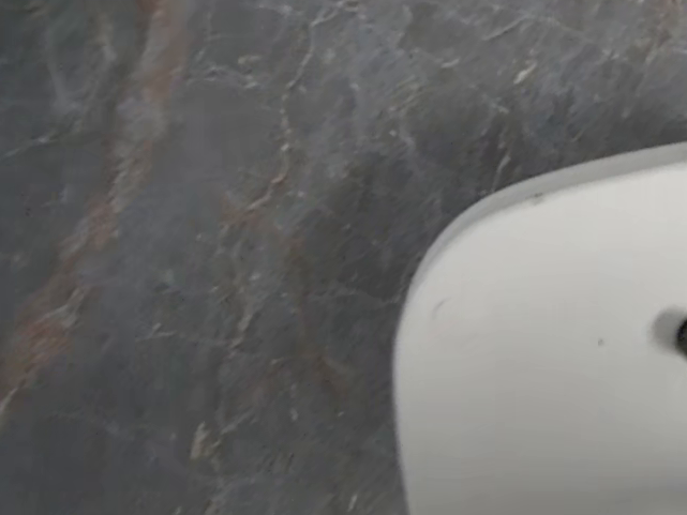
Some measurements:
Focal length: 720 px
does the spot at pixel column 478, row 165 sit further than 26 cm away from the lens No
